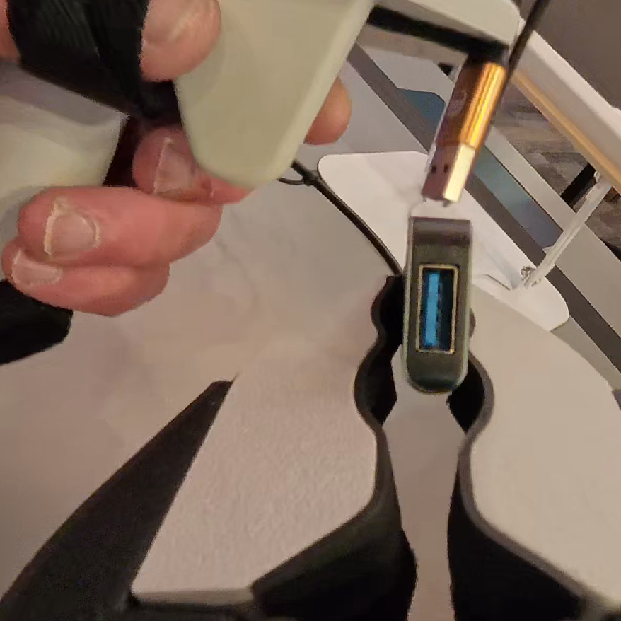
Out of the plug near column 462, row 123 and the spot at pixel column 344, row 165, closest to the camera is the plug near column 462, row 123.
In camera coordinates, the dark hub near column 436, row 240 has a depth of 0.09 meters.
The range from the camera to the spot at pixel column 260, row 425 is 0.09 meters.
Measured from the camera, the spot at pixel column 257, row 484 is 0.08 meters away.
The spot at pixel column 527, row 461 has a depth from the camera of 0.07 meters.
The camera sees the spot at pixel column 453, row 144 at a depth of 0.11 meters.
